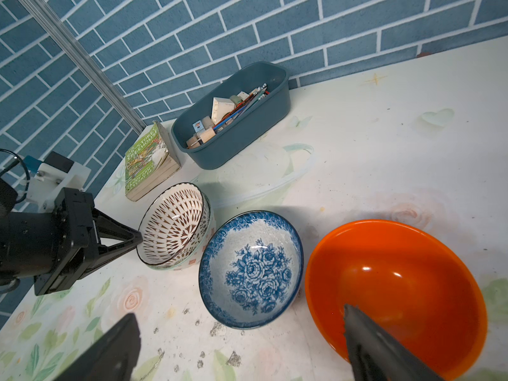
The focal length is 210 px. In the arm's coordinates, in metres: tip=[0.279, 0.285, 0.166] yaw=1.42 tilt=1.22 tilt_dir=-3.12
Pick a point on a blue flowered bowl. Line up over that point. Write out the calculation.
Blue flowered bowl: pixel (251, 262)
Where the gripper would land: (307, 361)
Gap right in the picture ≈ -0.046 m
Gap up in the picture ≈ 0.096 m
Picture right, in the arm's axes = (cos(yaw), sin(yaw)) = (cos(1.42), sin(1.42)) = (0.150, 0.989)
Picture up, in the arm's axes = (-sin(yaw), cos(yaw)) = (-0.989, 0.150)
Move = gap right * picture right + gap up * picture up = -0.046 * (0.150, 0.989) + 0.096 * (-0.989, 0.150) = (-0.102, -0.031) m
New position = tip + move = (0.279, 0.285) + (-0.102, -0.031) = (0.177, 0.254) m
Length of the move = sqrt((-0.102)^2 + (-0.031)^2) = 0.107 m
Lined up already (within 0.02 m)? 0.107 >= 0.02, so no
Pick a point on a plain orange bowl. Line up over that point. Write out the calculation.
Plain orange bowl: pixel (378, 266)
Where the gripper would land: (307, 361)
Gap right in the picture ≈ 0.085 m
Gap up in the picture ≈ 0.065 m
Picture right, in the arm's axes = (cos(yaw), sin(yaw)) = (cos(1.42), sin(1.42)) = (0.150, 0.989)
Picture up, in the arm's axes = (-sin(yaw), cos(yaw)) = (-0.989, 0.150)
Move = gap right * picture right + gap up * picture up = 0.085 * (0.150, 0.989) + 0.065 * (-0.989, 0.150) = (-0.052, 0.094) m
New position = tip + move = (0.279, 0.285) + (-0.052, 0.094) = (0.227, 0.379) m
Length of the move = sqrt((-0.052)^2 + 0.094^2) = 0.107 m
Lined up already (within 0.02 m)? 0.107 >= 0.02, so no
